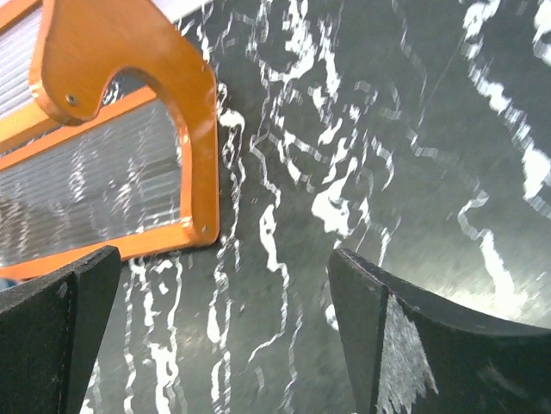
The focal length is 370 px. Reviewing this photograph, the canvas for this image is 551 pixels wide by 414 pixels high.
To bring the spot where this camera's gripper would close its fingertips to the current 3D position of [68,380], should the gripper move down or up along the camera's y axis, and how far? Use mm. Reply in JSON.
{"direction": "down", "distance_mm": 27}

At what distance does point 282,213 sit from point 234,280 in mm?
66

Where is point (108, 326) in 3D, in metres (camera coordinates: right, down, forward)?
(-0.159, 0.114, 0.341)

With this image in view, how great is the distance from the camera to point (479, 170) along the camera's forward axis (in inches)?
9.82

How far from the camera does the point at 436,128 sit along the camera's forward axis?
0.885 feet

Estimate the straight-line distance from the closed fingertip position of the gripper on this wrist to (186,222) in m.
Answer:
0.149

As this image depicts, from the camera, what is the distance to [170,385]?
293mm

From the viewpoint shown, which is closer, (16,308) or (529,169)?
(16,308)

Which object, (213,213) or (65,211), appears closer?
(213,213)

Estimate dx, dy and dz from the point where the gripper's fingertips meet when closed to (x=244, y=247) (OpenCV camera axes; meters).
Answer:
(-0.004, 0.014, 0.157)

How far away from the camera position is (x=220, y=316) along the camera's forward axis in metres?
0.294

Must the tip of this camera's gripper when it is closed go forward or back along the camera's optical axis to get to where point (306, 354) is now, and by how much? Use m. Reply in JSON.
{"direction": "forward", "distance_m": 0.110}

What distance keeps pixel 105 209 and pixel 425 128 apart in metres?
0.319

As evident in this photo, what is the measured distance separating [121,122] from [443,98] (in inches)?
13.10

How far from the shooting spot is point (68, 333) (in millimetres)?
94

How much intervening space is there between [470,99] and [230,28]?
253mm

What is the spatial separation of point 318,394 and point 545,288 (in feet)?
0.479

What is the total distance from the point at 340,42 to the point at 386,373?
11.76 inches

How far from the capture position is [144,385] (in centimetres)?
30.3

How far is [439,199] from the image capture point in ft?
0.833

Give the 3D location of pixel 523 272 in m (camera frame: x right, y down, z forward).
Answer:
(0.140, 0.037, 0.223)

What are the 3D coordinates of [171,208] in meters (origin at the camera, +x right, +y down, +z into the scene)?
(-0.099, 0.001, 0.349)

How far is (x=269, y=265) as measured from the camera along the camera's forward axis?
0.290 m

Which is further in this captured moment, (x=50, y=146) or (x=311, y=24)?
(x=50, y=146)

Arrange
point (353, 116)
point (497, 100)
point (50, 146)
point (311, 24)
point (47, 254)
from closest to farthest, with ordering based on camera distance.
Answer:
point (497, 100) → point (353, 116) → point (311, 24) → point (47, 254) → point (50, 146)

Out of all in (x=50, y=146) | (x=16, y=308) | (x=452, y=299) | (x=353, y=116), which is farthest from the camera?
(x=50, y=146)

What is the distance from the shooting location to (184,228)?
11.42 inches
